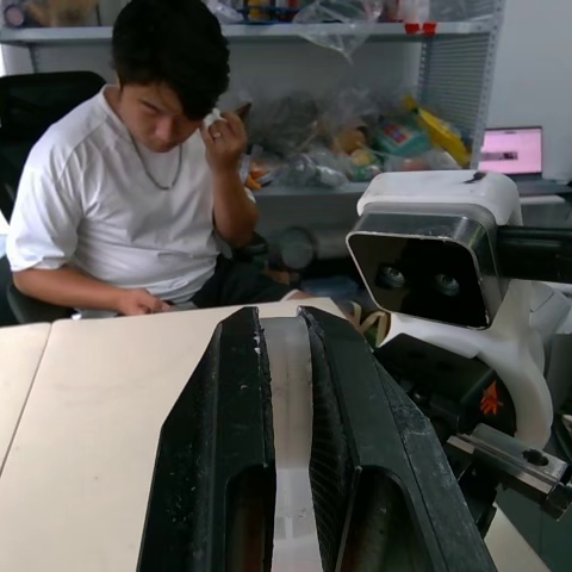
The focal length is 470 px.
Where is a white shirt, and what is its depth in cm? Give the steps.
Pixel: (130, 203)
Endpoints: (23, 175), (213, 212)
Apparent size = sqrt((213 - 23)^2 + (212 - 175)^2) = 194 px
Real size ≈ 39.5 cm
Distance from the camera = focal length * real size / apparent size = 470 * 39.5 / 194 = 95.7 cm
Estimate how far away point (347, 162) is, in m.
1.523
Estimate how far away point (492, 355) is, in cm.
15.6
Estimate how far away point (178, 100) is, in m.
0.816
